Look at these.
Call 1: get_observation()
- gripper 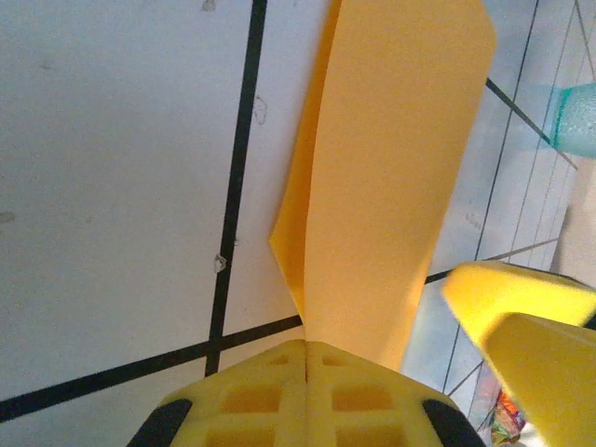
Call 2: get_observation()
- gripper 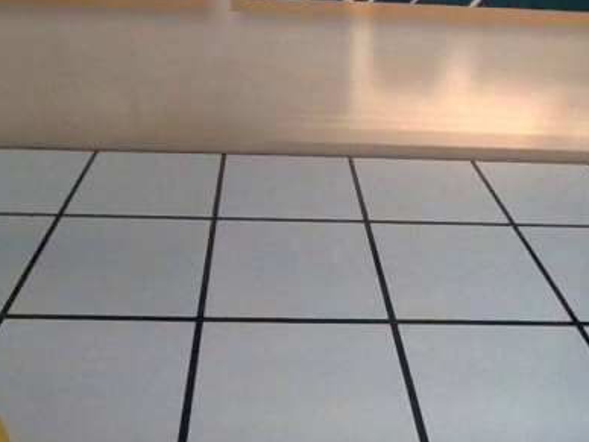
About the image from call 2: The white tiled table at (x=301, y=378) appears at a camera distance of 275 millimeters.
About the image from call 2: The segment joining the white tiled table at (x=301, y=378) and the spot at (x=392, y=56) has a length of 296 millimeters.
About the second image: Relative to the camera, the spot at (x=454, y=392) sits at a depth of 272 millimeters.
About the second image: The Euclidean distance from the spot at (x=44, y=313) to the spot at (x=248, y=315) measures 104 millimeters.
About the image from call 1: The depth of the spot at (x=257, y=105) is 82 millimeters.
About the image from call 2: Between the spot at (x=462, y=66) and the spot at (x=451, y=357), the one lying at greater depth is the spot at (x=462, y=66).
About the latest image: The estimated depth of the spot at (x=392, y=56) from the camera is 478 millimeters.
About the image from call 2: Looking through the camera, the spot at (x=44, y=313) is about 307 millimeters away.
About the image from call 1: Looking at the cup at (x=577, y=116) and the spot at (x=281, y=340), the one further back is the cup at (x=577, y=116).
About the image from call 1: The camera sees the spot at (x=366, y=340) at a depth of 141 millimeters.
